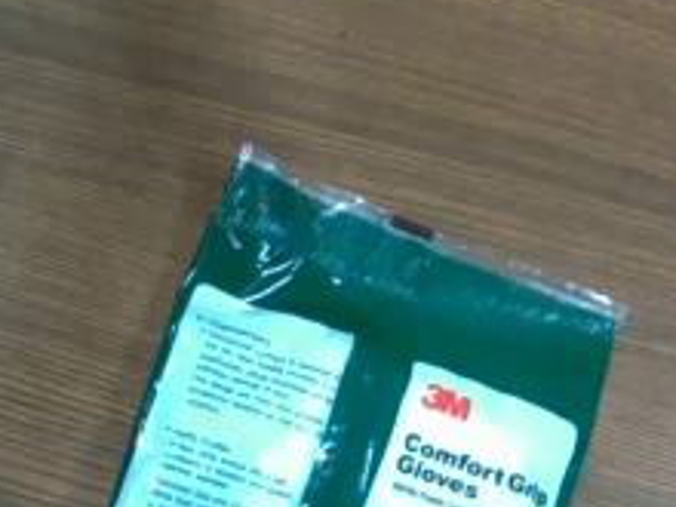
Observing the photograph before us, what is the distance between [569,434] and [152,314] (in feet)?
0.447

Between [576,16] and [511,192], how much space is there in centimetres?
6.8

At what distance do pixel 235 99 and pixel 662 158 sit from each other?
0.488 ft

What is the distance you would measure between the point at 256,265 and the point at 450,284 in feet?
0.206

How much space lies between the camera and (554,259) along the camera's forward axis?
1.123 feet

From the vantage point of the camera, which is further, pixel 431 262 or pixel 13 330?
pixel 431 262

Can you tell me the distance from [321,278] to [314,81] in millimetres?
69

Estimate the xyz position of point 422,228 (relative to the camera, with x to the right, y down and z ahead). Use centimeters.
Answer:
(2.6, -0.8, 33.2)

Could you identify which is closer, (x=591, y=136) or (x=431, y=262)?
(x=431, y=262)

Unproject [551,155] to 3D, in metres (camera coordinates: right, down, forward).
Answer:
(0.071, -0.033, 0.349)

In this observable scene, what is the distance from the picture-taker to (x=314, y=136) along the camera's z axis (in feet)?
1.082

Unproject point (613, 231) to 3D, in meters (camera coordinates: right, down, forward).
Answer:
(0.091, -0.007, 0.349)

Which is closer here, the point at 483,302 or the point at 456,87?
the point at 483,302

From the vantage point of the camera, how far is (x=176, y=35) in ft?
1.064

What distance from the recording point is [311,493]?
293 millimetres

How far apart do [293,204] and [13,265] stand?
0.290 ft

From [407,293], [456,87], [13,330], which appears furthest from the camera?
[456,87]

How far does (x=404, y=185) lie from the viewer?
33.4 centimetres

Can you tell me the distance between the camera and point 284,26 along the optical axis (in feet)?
1.096

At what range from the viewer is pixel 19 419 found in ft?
0.953

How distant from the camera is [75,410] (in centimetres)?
29.5

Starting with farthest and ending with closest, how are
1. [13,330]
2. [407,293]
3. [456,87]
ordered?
[456,87], [407,293], [13,330]

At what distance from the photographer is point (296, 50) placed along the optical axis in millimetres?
334
